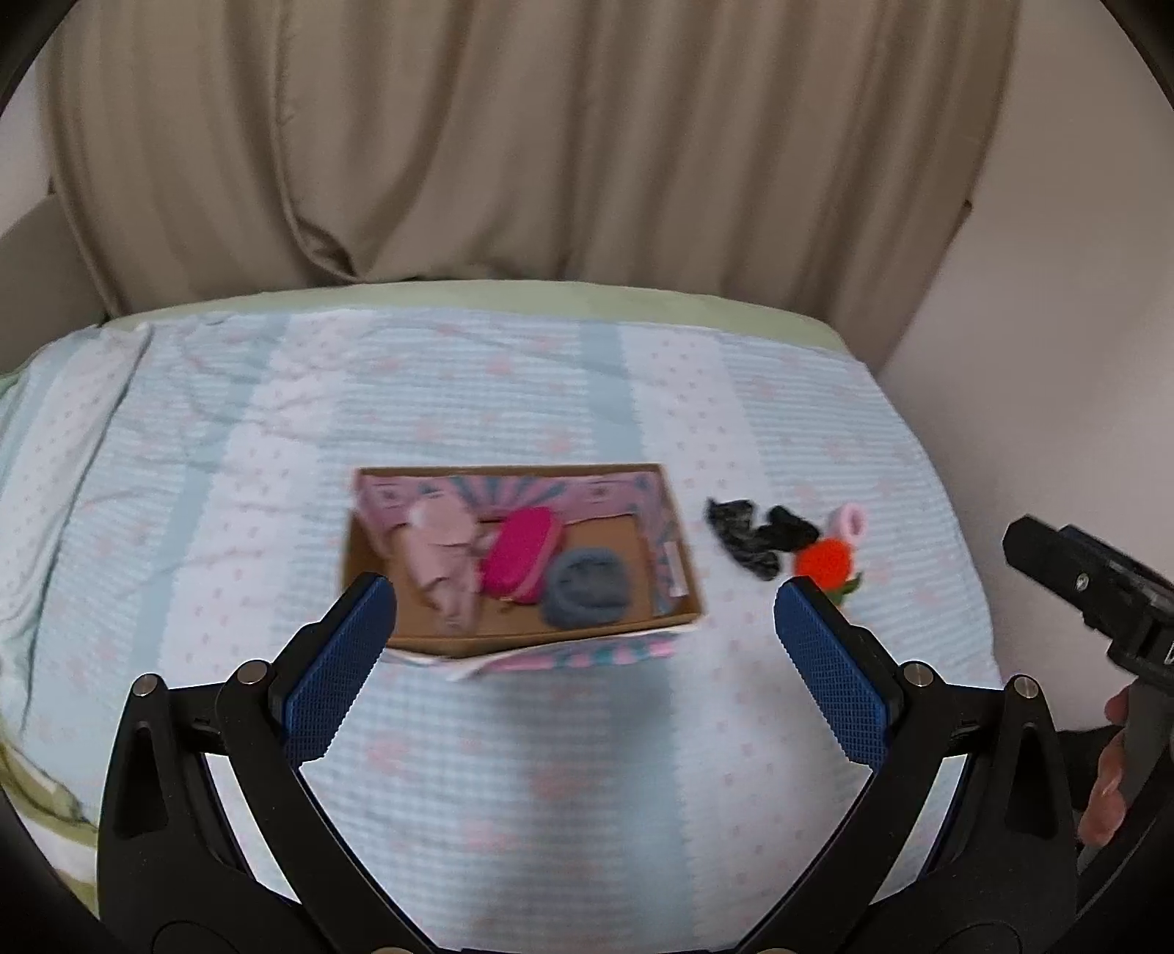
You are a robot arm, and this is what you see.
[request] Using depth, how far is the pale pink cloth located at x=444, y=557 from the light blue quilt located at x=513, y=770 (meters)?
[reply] 0.192 meters
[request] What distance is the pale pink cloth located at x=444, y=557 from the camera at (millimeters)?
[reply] 374 millimeters
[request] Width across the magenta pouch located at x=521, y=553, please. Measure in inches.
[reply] 2.1 inches
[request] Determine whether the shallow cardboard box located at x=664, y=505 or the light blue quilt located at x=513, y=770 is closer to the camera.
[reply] The light blue quilt
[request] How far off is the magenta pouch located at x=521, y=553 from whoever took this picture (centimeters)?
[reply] 39.9 centimeters
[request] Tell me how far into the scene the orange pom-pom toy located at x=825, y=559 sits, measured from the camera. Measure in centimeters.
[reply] 42.9 centimeters
